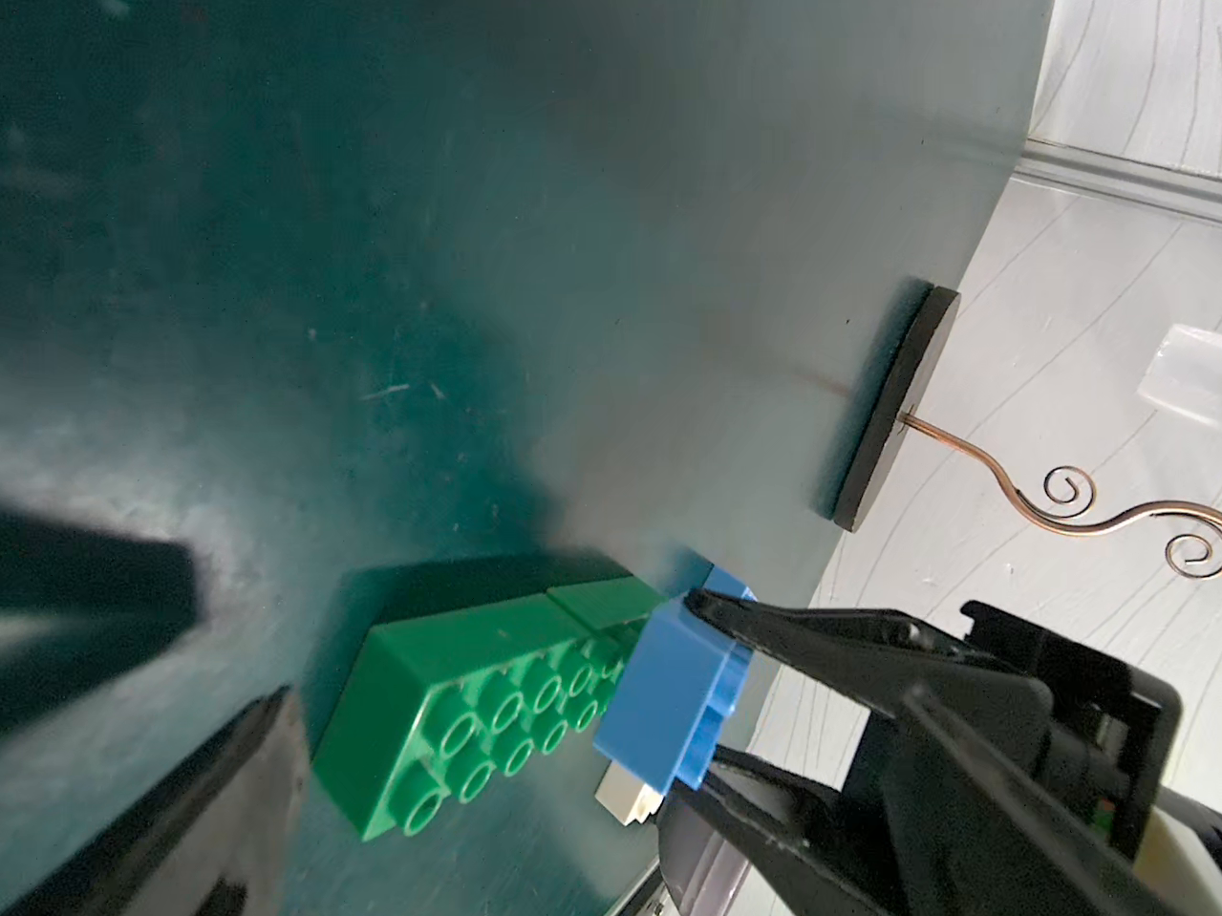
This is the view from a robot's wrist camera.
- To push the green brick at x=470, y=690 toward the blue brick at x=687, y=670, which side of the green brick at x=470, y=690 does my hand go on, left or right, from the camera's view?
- left
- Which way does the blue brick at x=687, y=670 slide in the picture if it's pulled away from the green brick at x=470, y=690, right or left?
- right
